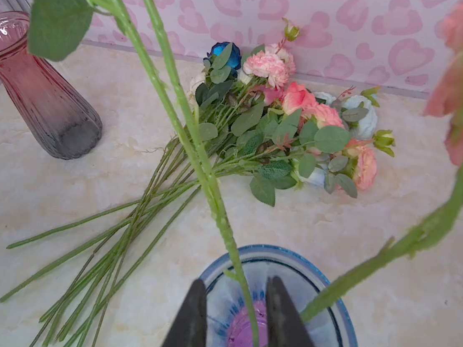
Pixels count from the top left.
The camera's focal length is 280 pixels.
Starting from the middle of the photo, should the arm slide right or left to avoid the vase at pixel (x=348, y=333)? Left
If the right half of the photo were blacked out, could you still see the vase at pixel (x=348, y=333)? No
